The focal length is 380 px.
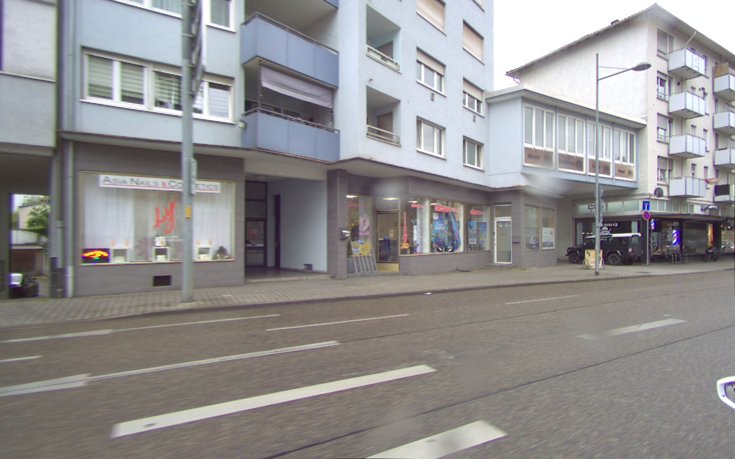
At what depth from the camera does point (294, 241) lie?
49.9 ft

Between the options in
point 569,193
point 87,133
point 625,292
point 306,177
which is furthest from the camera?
point 569,193

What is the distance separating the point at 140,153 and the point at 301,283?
5.70m

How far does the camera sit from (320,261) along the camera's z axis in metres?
14.1

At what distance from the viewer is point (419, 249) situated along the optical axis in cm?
1607

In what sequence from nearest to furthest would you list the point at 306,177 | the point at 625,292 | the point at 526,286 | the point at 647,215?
the point at 625,292 < the point at 526,286 < the point at 306,177 < the point at 647,215

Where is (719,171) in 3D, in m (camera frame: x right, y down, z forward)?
(29.21, -4.92, 31.54)

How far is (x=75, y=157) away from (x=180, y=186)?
247 centimetres

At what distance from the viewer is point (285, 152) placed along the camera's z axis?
11.8 meters

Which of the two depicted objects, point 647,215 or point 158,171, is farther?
point 647,215

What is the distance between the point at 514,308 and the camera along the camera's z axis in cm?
796

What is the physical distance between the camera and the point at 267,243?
16.6 metres

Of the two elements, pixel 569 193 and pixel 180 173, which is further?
pixel 569 193

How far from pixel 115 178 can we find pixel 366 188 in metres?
8.45

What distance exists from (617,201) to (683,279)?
14.5m

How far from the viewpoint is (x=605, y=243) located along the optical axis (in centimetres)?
2509

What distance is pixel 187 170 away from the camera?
916 cm

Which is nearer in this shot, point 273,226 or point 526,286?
point 526,286

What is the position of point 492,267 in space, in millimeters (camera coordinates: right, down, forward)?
(5737, 1618, 17778)

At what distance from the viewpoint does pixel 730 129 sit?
104ft

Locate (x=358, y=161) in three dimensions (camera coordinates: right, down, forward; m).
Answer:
(-0.40, -2.33, 12.86)

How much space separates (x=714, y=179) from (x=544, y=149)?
70.6 ft

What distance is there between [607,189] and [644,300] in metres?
21.5
